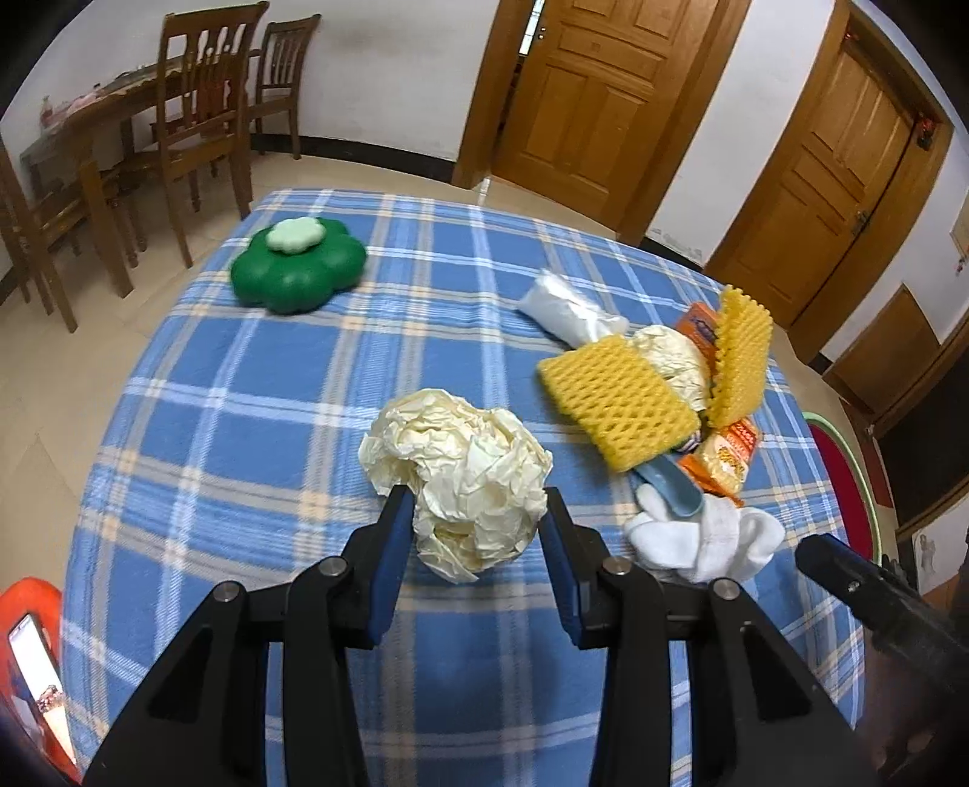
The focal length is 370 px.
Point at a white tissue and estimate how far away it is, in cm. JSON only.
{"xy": [476, 471], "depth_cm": 10.0}
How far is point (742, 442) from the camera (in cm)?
19.9
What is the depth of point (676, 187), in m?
1.300
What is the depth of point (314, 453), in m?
0.161
